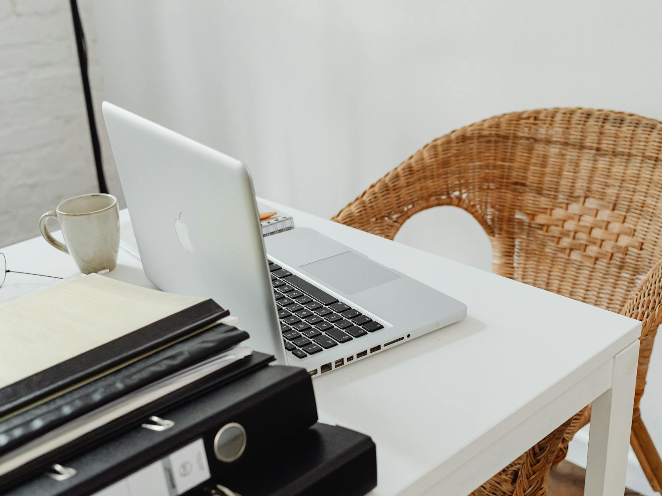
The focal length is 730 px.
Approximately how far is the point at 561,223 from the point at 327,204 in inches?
32.1

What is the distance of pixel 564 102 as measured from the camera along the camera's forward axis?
53.7 inches

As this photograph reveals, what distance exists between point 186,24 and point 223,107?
0.27 metres

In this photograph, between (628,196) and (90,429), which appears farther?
(628,196)

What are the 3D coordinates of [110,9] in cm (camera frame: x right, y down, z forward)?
(-73, -79, 244)

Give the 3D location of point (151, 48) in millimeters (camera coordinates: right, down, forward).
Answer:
(-572, -636, 2345)

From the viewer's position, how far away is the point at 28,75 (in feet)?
7.79

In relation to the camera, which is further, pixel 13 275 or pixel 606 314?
pixel 13 275

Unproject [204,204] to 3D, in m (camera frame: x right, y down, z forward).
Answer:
(-0.11, -0.04, 0.65)

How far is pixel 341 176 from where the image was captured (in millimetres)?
1881

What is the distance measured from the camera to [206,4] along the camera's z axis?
2099 mm

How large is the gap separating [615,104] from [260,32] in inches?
40.2

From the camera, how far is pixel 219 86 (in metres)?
2.16

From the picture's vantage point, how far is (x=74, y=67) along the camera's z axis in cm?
248

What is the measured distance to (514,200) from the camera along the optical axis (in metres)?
1.31

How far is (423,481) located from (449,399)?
105mm

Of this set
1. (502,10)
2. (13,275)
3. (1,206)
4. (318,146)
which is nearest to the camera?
(13,275)

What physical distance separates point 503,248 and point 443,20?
513 mm

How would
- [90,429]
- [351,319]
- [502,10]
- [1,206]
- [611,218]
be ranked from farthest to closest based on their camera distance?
[1,206] > [502,10] > [611,218] > [351,319] > [90,429]

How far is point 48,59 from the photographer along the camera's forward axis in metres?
2.41

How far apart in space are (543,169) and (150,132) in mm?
764

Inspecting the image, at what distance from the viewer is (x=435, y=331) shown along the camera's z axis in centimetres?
78

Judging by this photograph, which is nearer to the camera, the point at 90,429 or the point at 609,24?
the point at 90,429
